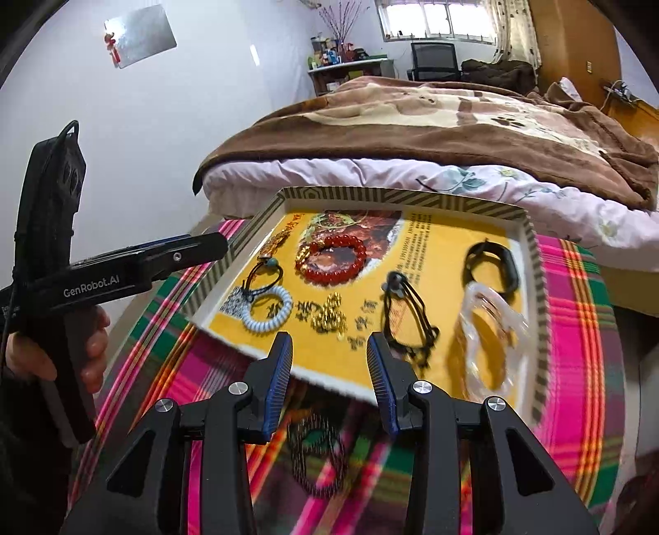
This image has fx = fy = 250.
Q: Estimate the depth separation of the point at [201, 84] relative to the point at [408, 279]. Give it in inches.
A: 32.9
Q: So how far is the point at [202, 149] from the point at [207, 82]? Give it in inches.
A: 18.6
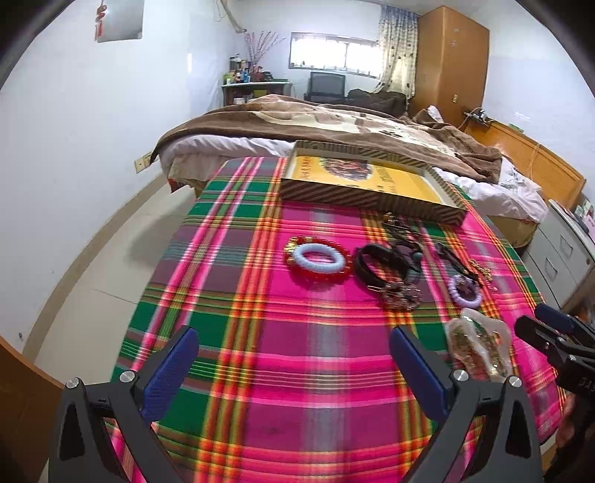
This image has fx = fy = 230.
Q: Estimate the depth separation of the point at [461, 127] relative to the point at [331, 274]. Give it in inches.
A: 49.6
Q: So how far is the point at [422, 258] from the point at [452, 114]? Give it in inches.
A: 91.8
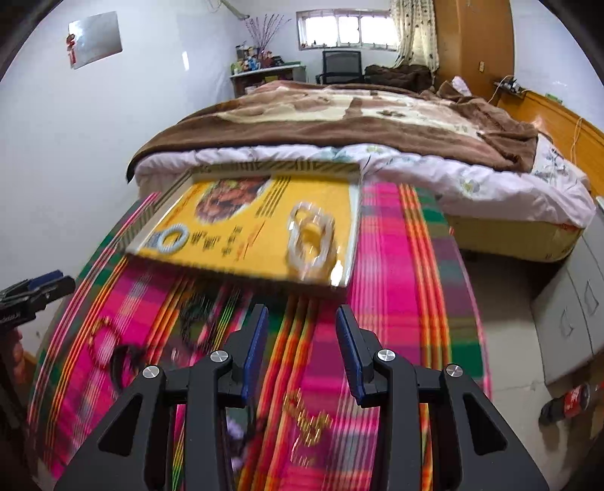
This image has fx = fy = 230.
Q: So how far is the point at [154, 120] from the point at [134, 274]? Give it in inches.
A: 64.6
